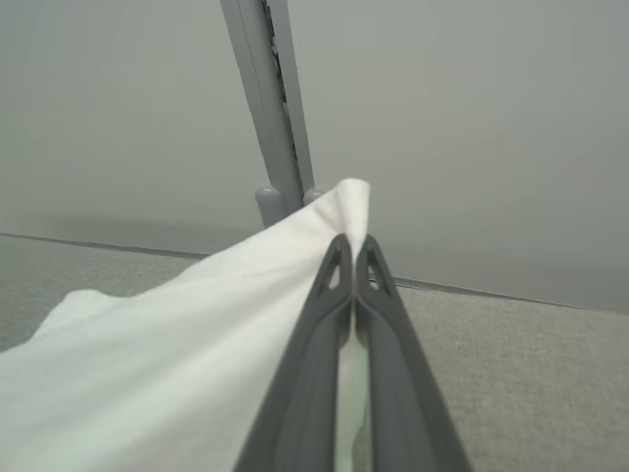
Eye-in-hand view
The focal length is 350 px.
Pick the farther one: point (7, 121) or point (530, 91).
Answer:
Point (7, 121)
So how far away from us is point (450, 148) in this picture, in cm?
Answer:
36.4 centimeters
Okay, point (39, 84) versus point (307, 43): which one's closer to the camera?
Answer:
Point (307, 43)
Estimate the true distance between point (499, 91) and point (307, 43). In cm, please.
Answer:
19.4 centimeters
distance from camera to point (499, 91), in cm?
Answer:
30.8 centimeters
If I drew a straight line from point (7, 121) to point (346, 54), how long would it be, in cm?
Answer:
50.2 centimeters
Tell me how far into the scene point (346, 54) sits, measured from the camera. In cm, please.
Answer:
33.2 centimeters
